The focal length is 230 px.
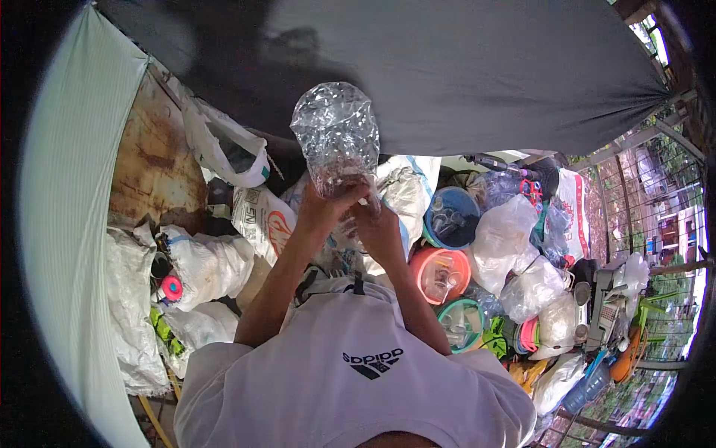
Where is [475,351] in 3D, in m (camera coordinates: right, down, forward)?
(0.200, 0.279, 0.352)

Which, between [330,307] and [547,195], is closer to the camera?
[330,307]

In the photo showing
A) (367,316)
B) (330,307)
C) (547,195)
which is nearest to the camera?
(367,316)

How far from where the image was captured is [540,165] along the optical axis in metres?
1.45

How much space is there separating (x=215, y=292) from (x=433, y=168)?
125.2cm

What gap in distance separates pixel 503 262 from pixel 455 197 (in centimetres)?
48.0

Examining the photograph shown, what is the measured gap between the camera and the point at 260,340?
1.041ft

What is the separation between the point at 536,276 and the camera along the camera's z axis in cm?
115.6

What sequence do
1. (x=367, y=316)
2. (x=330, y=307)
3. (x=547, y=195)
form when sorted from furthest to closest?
1. (x=547, y=195)
2. (x=330, y=307)
3. (x=367, y=316)

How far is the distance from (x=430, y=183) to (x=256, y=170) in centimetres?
79.2

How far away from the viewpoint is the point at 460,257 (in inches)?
51.22

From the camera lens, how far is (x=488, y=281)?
1.19 m

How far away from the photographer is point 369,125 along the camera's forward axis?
10.96 inches

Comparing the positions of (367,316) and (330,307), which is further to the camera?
(330,307)

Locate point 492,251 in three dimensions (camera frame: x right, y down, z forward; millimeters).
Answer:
(629, 223, 1085)

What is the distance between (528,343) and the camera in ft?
3.78

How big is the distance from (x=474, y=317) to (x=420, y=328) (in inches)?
41.95

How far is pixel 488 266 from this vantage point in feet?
3.61

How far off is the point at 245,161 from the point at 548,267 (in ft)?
6.46

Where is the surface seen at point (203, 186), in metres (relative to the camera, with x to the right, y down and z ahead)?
(-1.062, -0.141, 1.138)

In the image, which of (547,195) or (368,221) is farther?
(547,195)

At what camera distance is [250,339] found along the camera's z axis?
31.5 cm

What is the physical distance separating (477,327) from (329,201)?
4.405 feet
